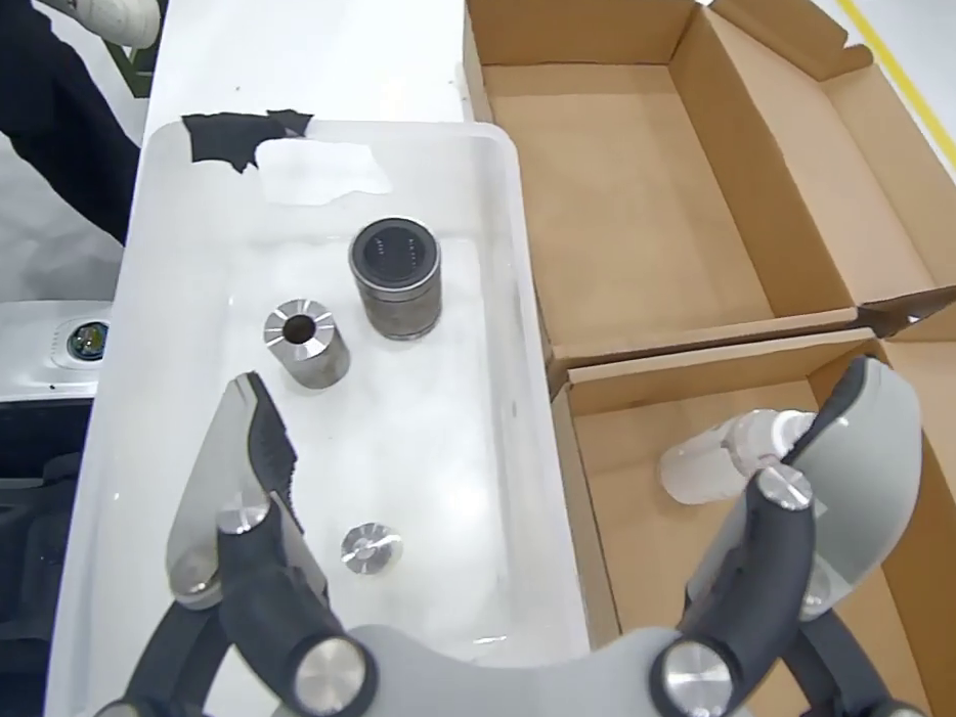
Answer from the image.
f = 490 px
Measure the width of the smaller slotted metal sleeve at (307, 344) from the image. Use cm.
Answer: My estimate is 4 cm.
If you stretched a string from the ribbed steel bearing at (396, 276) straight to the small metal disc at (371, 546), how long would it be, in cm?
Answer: Close to 14 cm.
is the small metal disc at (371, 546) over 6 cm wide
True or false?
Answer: False.
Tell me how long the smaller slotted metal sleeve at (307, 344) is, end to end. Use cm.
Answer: close to 6 cm
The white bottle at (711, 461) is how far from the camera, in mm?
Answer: About 256 mm from the camera.
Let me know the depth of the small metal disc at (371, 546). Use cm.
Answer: 23 cm or so.
